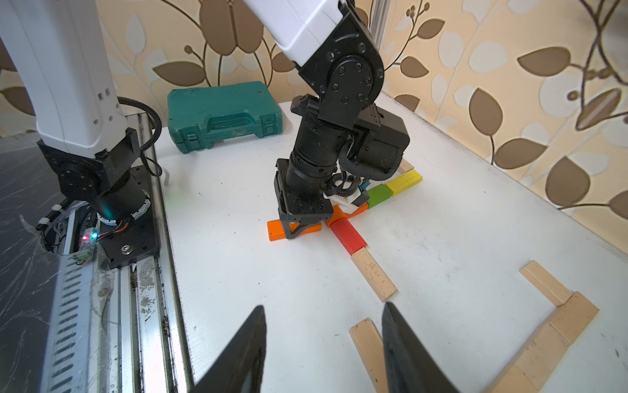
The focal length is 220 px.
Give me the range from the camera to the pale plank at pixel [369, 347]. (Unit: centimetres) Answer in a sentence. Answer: The z-distance from the camera to the pale plank at pixel [369, 347] is 27.2 centimeters.
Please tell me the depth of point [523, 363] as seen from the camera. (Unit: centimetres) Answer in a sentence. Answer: Point [523, 363] has a depth from the camera of 27.4 centimeters.
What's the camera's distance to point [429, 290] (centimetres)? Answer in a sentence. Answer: The camera sees point [429, 290] at a depth of 33.8 centimeters.
